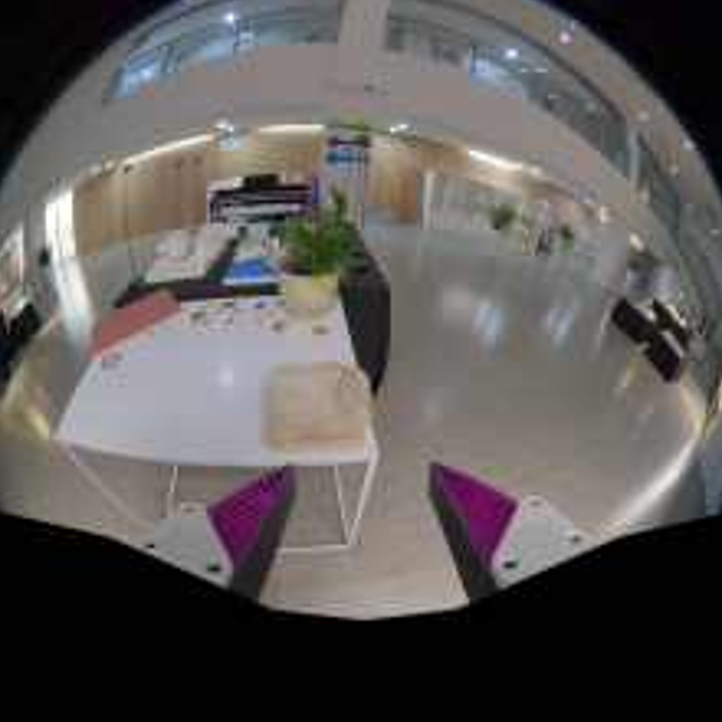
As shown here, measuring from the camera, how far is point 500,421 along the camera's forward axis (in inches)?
65.86

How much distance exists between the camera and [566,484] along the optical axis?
127.9cm

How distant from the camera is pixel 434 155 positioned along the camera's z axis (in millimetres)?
4769

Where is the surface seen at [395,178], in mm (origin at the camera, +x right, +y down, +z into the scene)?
(704, -3785, 5076)

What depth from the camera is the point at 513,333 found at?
2593mm

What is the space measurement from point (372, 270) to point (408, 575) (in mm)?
1312

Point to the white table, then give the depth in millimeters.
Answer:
(178, 382), 567 millimeters

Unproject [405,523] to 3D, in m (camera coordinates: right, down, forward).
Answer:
(0.195, 0.725, 1.125)

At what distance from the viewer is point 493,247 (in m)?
4.862

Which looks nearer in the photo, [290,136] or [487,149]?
[487,149]

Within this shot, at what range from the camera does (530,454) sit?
1.470m

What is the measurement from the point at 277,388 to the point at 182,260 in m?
0.971

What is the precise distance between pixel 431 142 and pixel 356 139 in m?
2.918

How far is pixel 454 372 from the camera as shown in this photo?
202.0cm

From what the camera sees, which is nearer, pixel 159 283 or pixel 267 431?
pixel 267 431

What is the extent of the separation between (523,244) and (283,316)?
24.103ft

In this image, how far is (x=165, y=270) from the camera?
1.033 metres

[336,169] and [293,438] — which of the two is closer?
[293,438]
